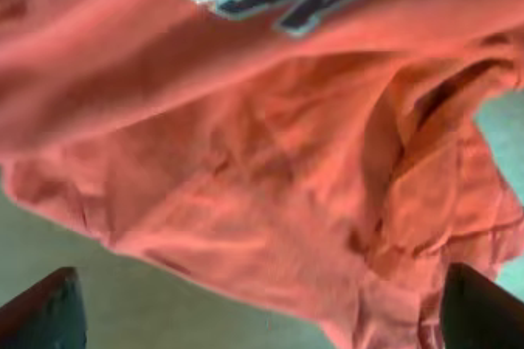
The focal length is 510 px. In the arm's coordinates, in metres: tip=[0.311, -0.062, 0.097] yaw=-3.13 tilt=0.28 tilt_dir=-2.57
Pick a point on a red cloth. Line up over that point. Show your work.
Red cloth: at (236, 134)
Spot straight below the gripper: (204, 133)
Gap right in the image: about 0.014 m
Gap up in the image: about -0.005 m
Image right, in the arm's axes = (cos(yaw), sin(yaw)) = (cos(-3.13), sin(-3.13)) = (-1.000, -0.012)
Image up, in the arm's axes = (-sin(yaw), cos(yaw)) = (0.012, -1.000)
Move = gap right * image right + gap up * image up = 0.014 * (-1.000, -0.012) + (-0.005) * (0.012, -1.000) = (-0.014, 0.005) m
Target = tip + move = (0.311, -0.062) + (-0.014, 0.005) = (0.297, -0.057) m
Distance to move = sqrt((-0.014)^2 + 0.005^2) = 0.015 m
Lined up before moving (within 0.02 m)? 0.015 < 0.02, so yes
